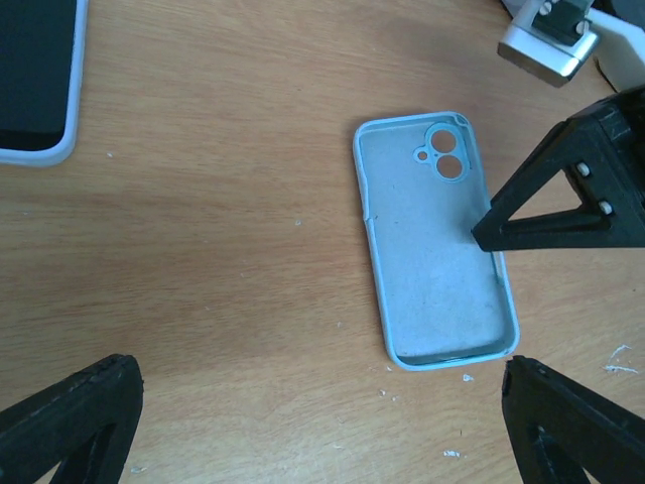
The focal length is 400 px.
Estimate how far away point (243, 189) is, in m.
0.213
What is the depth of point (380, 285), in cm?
23.0
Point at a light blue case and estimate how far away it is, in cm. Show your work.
Location: (446, 307)
Endpoints: (414, 116), (457, 365)
Apparent size = √((457 − 414)² + (365 − 116)²) = 253 px
Real size ≈ 15.8 cm
Distance from the camera = focal length × real size / apparent size = 400 × 15.8 / 253 = 25.0 cm
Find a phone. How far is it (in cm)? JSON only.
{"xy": [41, 30], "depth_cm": 17.3}
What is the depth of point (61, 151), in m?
0.168
